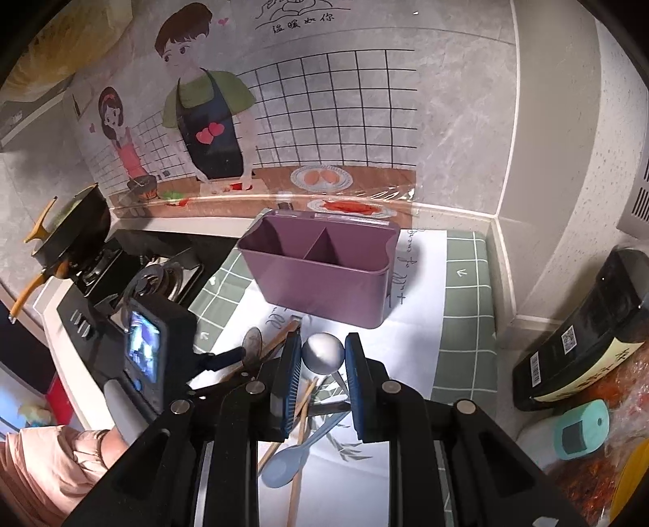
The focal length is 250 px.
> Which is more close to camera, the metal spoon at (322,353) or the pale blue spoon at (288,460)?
The metal spoon.
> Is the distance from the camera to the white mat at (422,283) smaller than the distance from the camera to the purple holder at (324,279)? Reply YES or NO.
NO.
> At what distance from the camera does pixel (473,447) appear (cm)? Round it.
4cm.
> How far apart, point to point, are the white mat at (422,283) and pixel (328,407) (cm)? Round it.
22cm.
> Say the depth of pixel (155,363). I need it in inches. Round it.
5in.
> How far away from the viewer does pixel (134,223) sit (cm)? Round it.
72cm.
